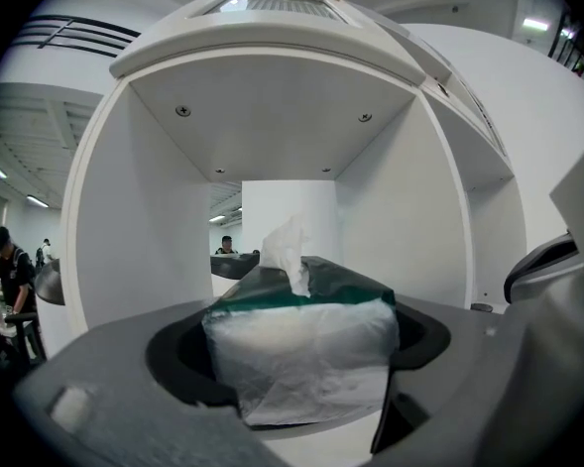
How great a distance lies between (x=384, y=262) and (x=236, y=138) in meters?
0.238

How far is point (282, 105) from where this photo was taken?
0.363 ft

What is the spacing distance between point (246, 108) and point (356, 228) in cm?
22.4

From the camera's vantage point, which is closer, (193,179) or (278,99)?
(278,99)

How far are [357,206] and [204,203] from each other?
256 mm

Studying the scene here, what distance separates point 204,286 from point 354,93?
1.016ft

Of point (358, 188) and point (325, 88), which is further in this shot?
point (358, 188)

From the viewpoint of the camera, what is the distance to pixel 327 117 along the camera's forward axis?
0.127 metres

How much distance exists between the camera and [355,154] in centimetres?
19.6

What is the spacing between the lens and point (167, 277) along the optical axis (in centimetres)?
12.9

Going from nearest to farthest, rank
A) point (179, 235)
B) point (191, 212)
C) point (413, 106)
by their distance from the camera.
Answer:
point (413, 106)
point (179, 235)
point (191, 212)

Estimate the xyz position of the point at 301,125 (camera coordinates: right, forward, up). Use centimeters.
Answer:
(1.0, 13.8, 11.6)

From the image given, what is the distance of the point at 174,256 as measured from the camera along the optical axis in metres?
0.146

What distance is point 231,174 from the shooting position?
232mm

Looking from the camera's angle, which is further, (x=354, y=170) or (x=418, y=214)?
(x=354, y=170)

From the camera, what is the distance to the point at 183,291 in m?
0.158

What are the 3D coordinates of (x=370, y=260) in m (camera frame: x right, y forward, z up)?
(0.116, 0.204, -0.041)

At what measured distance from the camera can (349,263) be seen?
26.9cm

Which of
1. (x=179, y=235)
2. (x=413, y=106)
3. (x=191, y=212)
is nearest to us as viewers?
(x=413, y=106)

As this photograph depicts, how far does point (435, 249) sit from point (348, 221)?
16.5 cm

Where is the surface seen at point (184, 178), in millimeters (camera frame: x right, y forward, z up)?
(-143, 169, 70)

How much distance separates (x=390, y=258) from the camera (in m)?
0.162

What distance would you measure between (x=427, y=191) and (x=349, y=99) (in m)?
0.112
